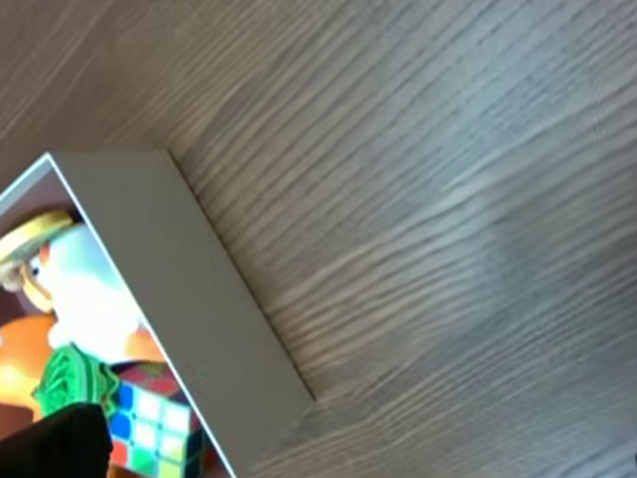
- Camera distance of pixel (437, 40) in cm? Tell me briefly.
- 29.1 centimetres.
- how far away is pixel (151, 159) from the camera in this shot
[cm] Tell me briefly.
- That's 35.3 centimetres.
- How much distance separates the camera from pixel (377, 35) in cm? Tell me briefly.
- 30.4 centimetres, roughly.
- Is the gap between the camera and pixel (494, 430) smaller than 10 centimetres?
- no
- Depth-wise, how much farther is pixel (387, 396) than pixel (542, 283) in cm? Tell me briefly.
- 4.8 centimetres behind.
